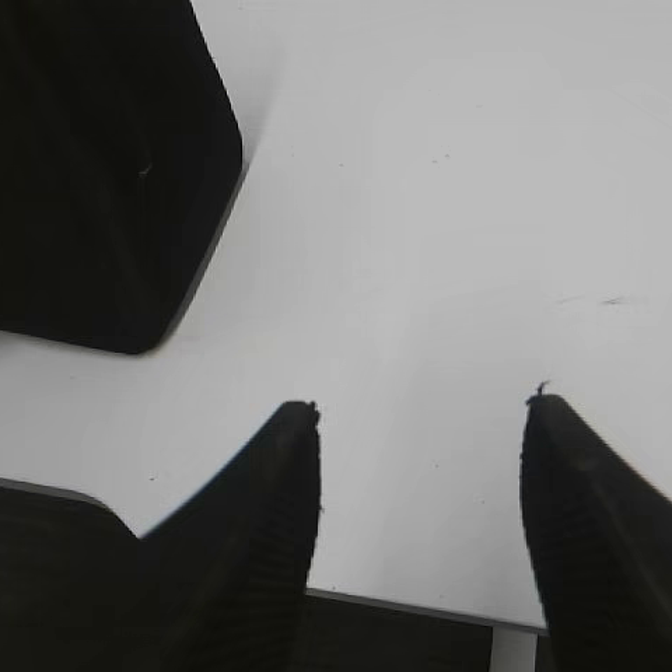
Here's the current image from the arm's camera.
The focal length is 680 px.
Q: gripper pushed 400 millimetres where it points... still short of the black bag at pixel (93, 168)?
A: no
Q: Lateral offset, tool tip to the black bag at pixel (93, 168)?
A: left 155 millimetres
